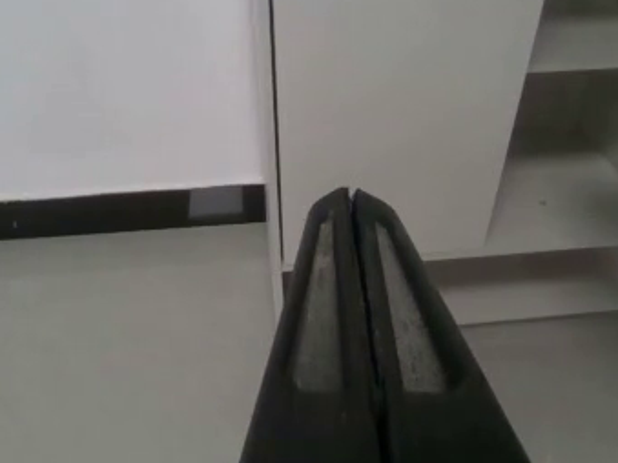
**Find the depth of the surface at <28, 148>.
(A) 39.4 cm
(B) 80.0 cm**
B

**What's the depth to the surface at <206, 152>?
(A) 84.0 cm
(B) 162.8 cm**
A

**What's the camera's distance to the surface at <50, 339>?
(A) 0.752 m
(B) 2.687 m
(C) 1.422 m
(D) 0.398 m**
A

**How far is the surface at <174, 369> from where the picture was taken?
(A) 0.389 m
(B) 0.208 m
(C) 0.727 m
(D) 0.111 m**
C

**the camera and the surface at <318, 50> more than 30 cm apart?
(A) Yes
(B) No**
A

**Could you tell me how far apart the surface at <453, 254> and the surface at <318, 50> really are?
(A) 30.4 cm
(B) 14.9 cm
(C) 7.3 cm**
A

